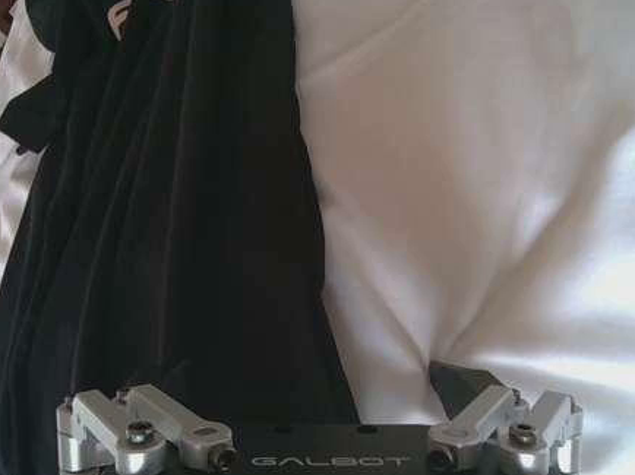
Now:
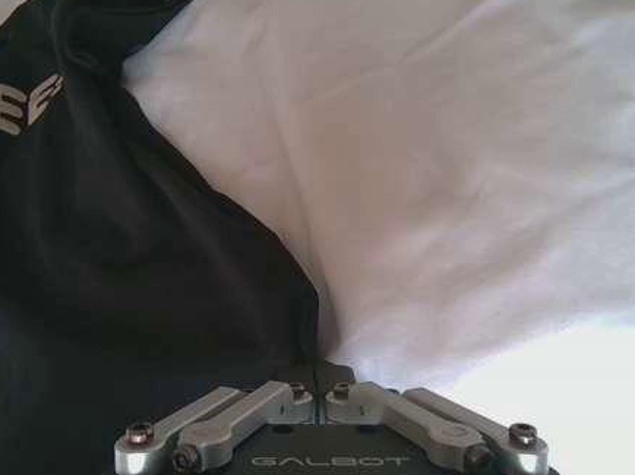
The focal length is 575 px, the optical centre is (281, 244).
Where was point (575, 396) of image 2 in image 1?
out of view
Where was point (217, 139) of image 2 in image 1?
out of view
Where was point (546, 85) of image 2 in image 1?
out of view
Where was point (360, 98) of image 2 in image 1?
out of view
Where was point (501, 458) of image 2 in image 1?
on the gripper
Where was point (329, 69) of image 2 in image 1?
out of view
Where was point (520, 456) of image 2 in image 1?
on the gripper
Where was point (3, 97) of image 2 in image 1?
out of view
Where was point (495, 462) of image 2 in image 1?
on the gripper
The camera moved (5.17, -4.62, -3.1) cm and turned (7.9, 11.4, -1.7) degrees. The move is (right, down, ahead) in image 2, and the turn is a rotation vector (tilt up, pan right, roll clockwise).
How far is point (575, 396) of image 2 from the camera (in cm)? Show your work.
Same point in image 1: out of view, so can't triangulate
Depth by eye ≈ 18.1 cm
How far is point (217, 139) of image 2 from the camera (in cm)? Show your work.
Same point in image 1: out of view, so can't triangulate
Depth by eye ≈ 33.5 cm
